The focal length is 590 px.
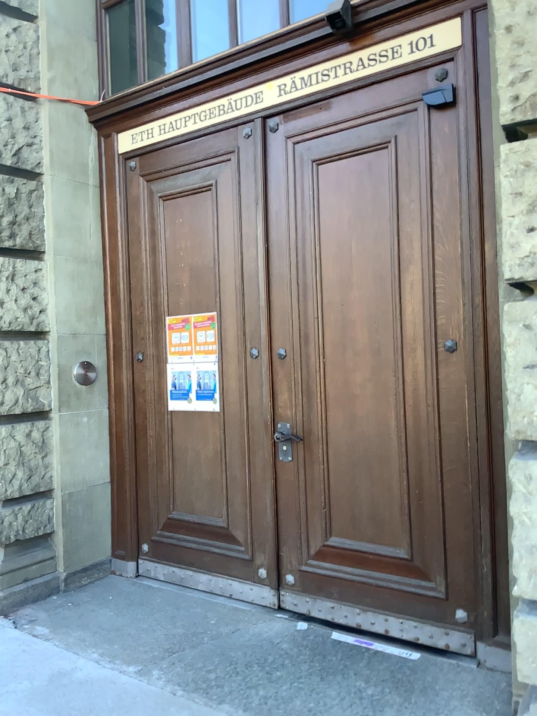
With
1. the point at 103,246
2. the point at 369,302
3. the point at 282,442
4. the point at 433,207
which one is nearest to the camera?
the point at 433,207

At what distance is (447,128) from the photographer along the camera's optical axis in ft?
9.11

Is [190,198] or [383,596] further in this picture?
[190,198]

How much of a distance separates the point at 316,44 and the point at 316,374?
174 centimetres

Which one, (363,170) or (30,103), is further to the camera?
(30,103)

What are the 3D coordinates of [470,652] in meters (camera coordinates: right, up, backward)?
(0.93, -1.38, -2.72)

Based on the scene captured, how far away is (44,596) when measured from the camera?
3637 millimetres

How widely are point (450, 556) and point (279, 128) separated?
2398mm

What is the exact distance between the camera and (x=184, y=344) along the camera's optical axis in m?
3.71

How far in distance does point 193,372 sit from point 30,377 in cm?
101

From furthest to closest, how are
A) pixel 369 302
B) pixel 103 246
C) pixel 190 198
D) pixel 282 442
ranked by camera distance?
1. pixel 103 246
2. pixel 190 198
3. pixel 282 442
4. pixel 369 302

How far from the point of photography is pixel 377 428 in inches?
118

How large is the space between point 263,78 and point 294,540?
101 inches

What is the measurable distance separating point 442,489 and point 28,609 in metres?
2.47

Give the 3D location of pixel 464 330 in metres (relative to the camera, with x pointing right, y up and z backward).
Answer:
(0.91, 0.09, -2.74)

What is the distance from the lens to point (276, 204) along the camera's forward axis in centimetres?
331

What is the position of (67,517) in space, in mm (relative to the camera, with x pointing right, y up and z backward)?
(-1290, -1077, -3818)

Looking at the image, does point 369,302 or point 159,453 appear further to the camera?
point 159,453

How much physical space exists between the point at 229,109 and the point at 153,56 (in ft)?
2.67

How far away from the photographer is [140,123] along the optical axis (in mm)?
3879

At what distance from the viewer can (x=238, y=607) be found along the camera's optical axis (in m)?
3.40

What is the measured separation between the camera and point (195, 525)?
144 inches

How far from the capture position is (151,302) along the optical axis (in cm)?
388
